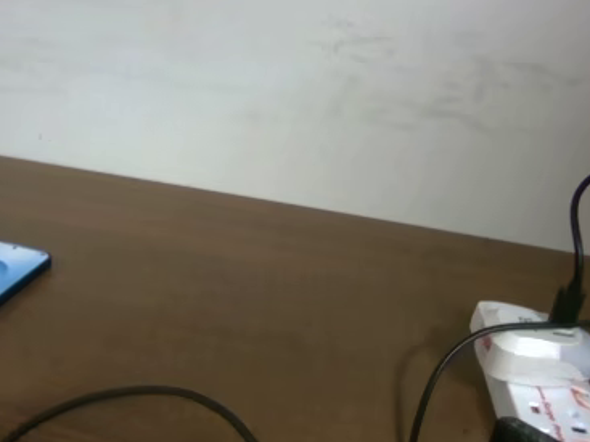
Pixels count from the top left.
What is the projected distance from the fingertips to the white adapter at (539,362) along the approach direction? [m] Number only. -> 0.208
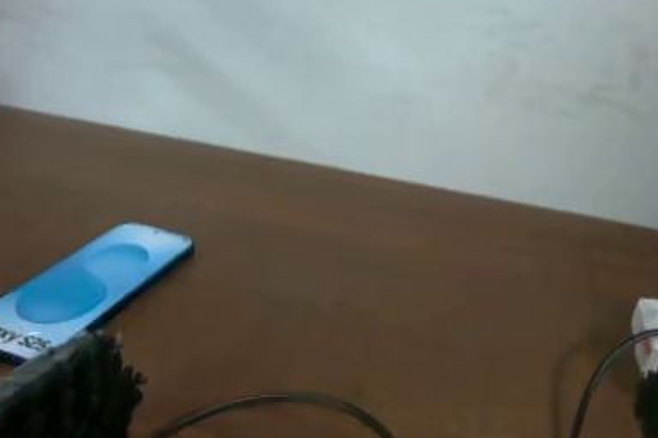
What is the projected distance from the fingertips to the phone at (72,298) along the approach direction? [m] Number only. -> 0.237
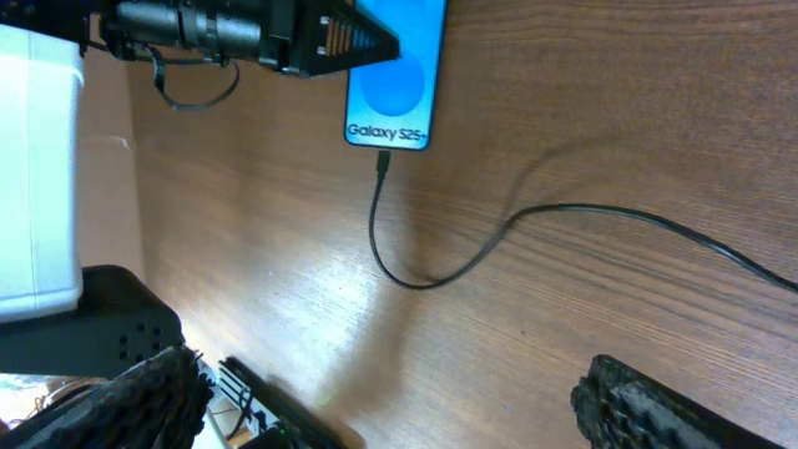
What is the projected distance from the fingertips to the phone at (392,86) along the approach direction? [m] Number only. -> 0.299
